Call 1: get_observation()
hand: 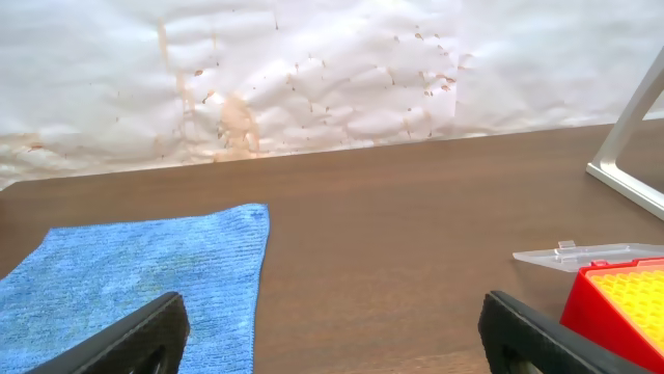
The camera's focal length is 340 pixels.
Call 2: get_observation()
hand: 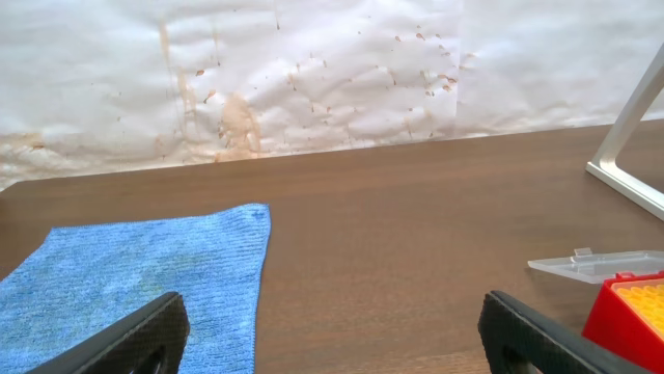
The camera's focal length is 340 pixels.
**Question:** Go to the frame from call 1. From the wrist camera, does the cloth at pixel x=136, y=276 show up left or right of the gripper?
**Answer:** Left.

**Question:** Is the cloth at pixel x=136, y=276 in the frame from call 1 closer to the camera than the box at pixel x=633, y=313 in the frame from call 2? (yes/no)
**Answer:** No.

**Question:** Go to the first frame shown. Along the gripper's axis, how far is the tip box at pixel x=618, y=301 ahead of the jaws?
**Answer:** 4.4 inches.

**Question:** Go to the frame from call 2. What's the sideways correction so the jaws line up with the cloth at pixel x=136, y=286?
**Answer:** Left: 8.4 inches.

